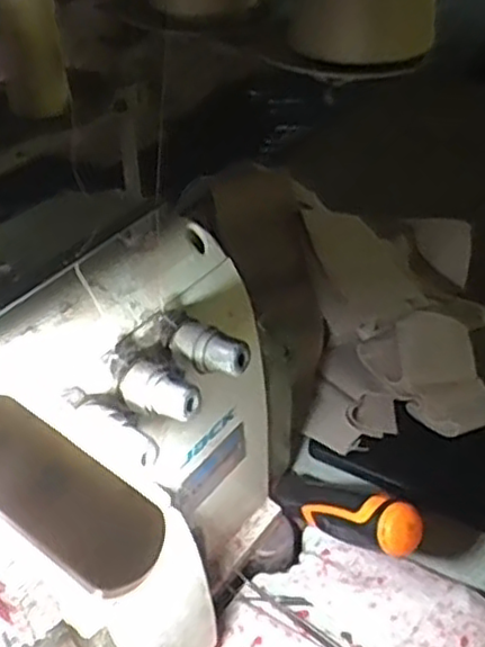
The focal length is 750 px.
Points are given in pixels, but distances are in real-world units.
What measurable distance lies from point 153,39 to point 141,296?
368 millimetres

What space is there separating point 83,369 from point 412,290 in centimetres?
34.9

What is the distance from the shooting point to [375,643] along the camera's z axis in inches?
16.90

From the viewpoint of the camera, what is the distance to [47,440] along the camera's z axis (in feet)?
0.77

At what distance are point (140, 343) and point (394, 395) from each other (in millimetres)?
265

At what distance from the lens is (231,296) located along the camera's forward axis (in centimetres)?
38.3

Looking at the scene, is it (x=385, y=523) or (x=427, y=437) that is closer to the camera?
(x=385, y=523)

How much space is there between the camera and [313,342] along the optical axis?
1.827 feet

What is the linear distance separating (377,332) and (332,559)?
0.560 feet

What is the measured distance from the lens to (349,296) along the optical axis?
57.0cm

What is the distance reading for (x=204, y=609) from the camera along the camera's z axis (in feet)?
1.28

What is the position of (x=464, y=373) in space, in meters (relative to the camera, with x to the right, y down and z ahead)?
(0.159, 0.035, 0.565)

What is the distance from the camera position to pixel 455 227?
63.3 centimetres

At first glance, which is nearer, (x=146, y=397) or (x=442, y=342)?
(x=146, y=397)

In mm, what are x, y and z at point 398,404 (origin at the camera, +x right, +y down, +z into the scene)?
(110, 57, 551)

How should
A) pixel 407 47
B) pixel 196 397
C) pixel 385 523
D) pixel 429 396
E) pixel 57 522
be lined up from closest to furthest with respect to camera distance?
1. pixel 57 522
2. pixel 196 397
3. pixel 385 523
4. pixel 407 47
5. pixel 429 396

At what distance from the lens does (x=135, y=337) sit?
334 mm

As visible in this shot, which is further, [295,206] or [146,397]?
[295,206]

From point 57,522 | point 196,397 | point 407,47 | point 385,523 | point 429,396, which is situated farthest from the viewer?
point 429,396

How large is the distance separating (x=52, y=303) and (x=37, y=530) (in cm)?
11.1

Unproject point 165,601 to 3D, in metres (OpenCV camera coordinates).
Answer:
(-0.037, 0.132, 0.360)

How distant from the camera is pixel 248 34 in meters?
0.55

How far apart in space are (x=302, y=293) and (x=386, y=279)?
0.233 feet
